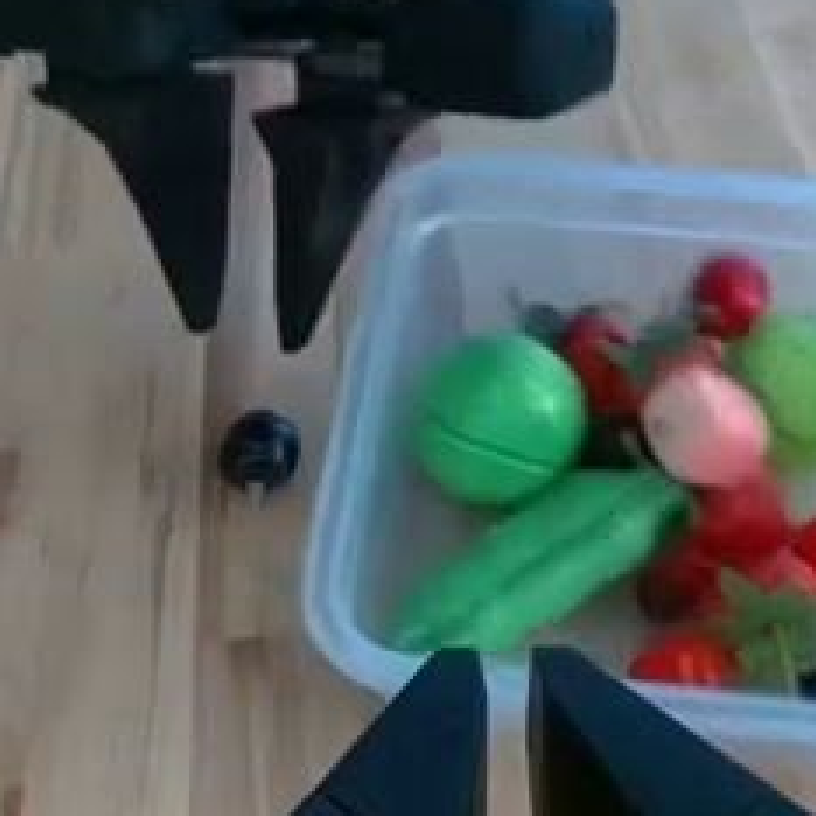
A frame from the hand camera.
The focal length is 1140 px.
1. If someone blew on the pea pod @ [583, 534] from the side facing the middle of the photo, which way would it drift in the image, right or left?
right
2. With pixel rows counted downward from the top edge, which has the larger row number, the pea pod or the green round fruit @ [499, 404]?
the pea pod
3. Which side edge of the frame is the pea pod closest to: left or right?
right
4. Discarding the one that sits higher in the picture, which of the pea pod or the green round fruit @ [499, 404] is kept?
the pea pod
